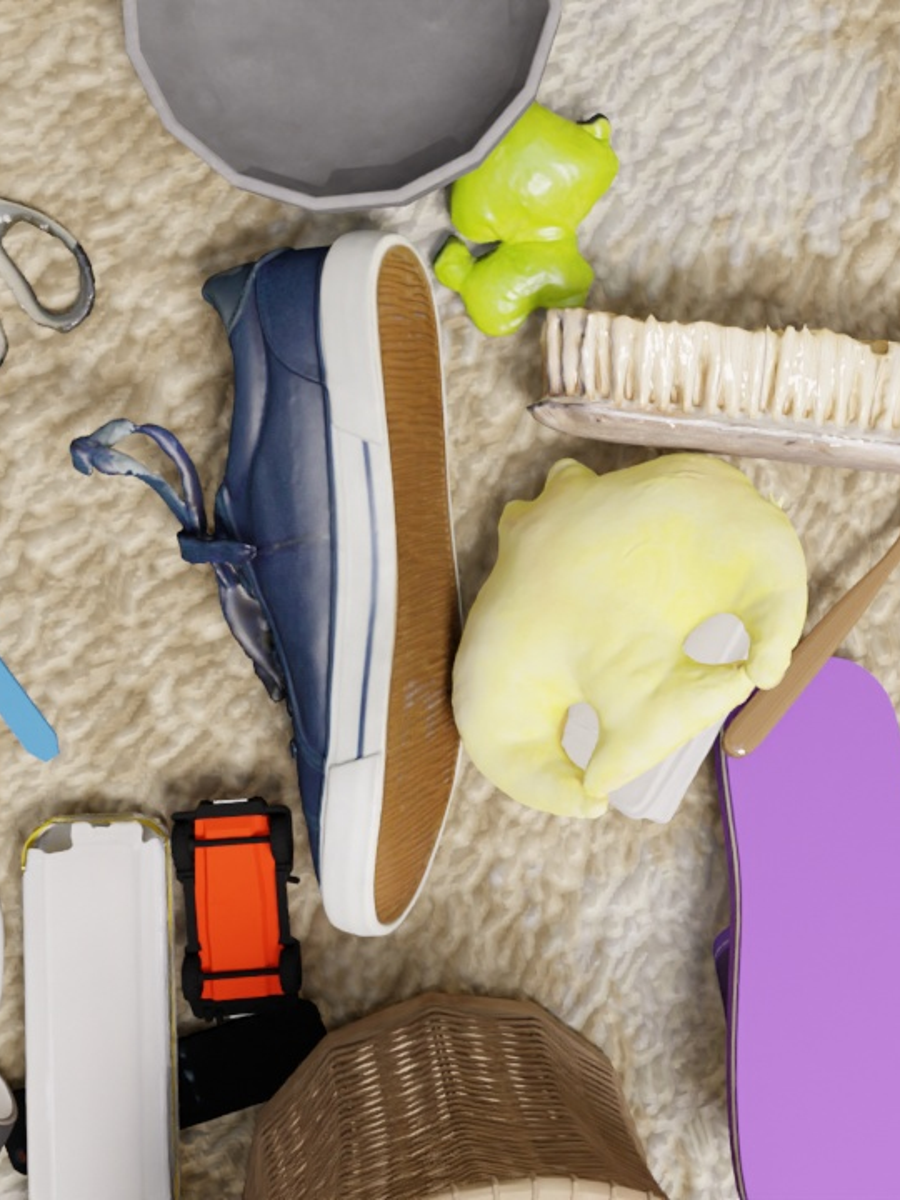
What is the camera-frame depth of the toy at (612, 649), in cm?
64.1
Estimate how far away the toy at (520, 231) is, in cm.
66.4
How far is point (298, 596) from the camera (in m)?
0.59
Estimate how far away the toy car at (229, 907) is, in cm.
67.4
